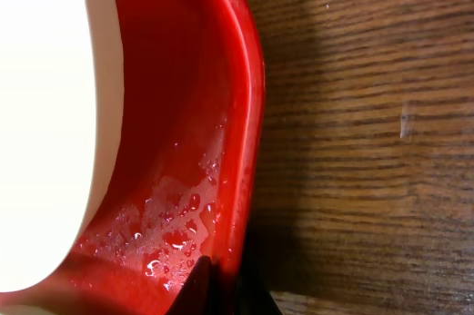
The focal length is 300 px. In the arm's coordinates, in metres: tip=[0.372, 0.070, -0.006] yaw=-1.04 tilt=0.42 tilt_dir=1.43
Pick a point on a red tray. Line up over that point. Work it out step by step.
Red tray: pixel (171, 218)
Spot straight below the gripper: (224, 270)
Error right in the picture ≈ -0.022 m
Error up in the picture ≈ 0.013 m
Picture right, in the arm's axes = (cos(yaw), sin(yaw)) = (cos(-1.04), sin(-1.04)) = (0.506, -0.862)
Picture up, in the arm's axes = (-sin(yaw), cos(yaw)) = (0.862, 0.506)
Move = error right * picture right + error up * picture up = -0.022 * (0.506, -0.862) + 0.013 * (0.862, 0.506) = (0.000, 0.026) m
Target = tip + move = (0.372, 0.070) + (0.000, 0.026) = (0.372, 0.096) m
Distance to move = sqrt(0.000^2 + 0.026^2) = 0.026 m
Already lined up (within 0.02 m)? 0.026 >= 0.02, so no
